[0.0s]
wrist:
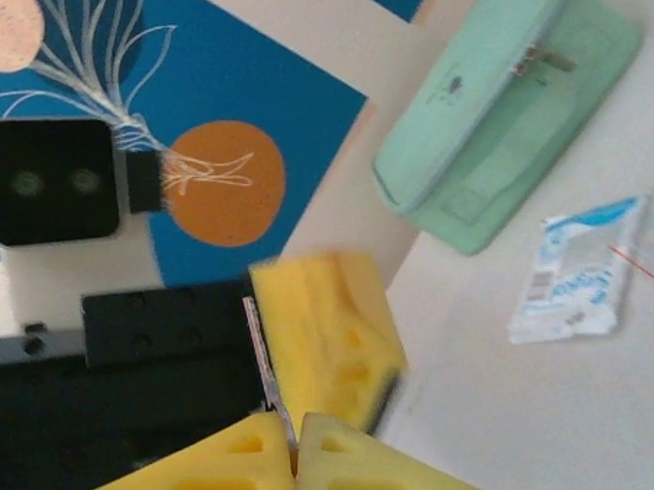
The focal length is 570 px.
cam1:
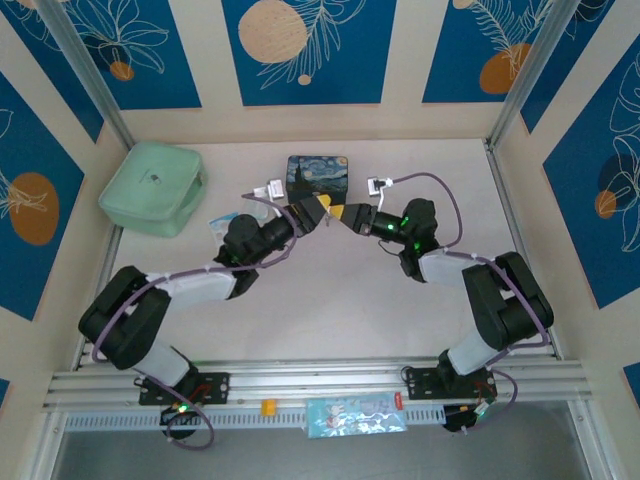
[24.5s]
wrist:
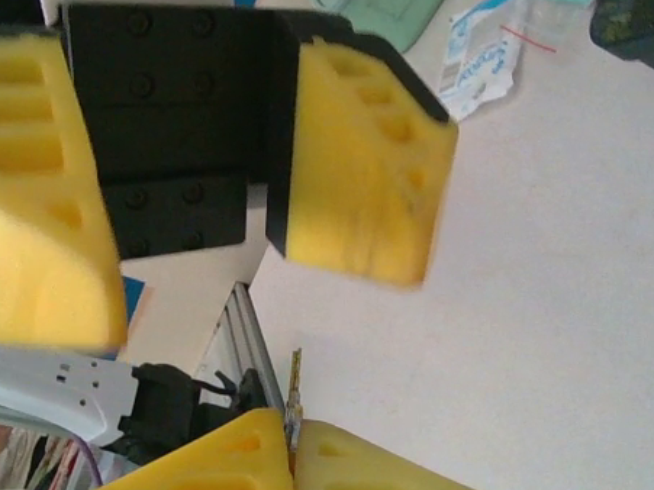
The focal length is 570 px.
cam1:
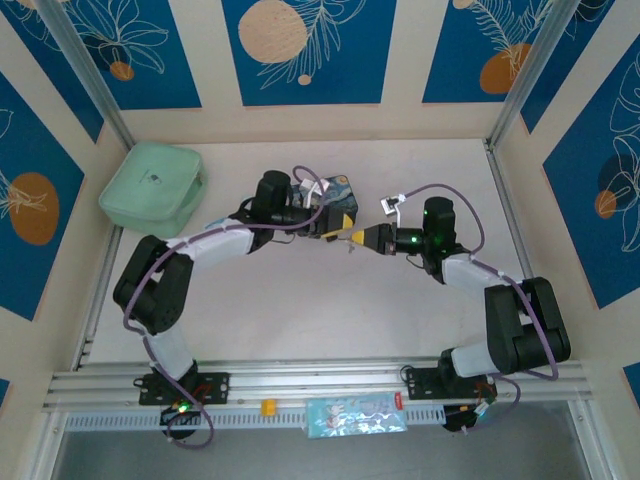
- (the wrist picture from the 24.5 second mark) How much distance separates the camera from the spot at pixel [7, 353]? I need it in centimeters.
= 44.1
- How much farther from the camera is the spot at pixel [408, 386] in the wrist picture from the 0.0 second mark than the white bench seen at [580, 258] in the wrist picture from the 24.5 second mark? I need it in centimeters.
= 26.3
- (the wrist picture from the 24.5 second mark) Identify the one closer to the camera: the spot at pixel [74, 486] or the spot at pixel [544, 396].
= spot at pixel [544, 396]
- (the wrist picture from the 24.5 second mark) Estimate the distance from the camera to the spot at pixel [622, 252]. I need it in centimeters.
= 26.7
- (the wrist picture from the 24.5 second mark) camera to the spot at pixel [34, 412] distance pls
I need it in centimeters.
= 45.5
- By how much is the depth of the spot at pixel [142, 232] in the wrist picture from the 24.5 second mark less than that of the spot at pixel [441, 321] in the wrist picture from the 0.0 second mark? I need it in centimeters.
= 40.1
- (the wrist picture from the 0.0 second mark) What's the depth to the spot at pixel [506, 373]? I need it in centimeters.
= 42.9
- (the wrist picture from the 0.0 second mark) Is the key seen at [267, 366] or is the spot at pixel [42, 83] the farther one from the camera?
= spot at pixel [42, 83]
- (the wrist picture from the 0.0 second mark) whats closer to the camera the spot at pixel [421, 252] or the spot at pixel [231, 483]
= spot at pixel [231, 483]
